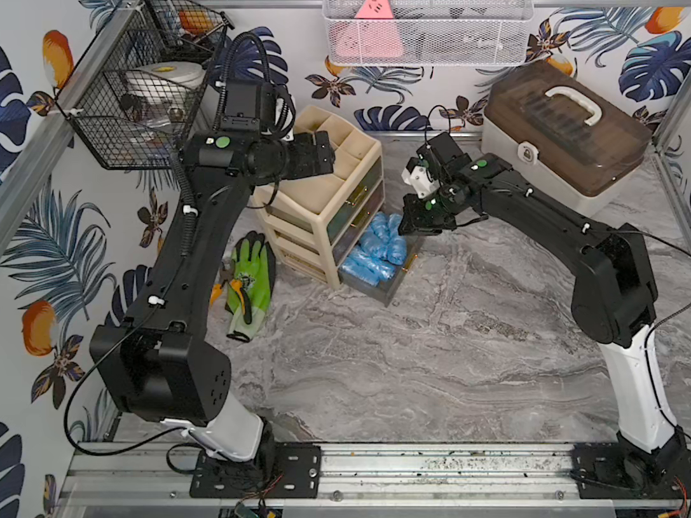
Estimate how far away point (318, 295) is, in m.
0.96
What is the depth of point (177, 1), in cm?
93.8
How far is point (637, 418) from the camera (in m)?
0.64
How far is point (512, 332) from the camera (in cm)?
91.6
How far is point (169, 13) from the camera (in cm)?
95.7
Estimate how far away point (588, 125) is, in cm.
96.8
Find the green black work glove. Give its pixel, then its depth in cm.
(253, 257), 99.0 cm
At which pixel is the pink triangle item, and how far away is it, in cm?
(373, 33), 95.8 cm
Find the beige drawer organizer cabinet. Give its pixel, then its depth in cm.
(309, 219), 78.0 cm
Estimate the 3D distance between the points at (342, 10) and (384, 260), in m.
0.51
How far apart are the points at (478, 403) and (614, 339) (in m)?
0.36
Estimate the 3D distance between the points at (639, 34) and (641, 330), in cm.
73.0
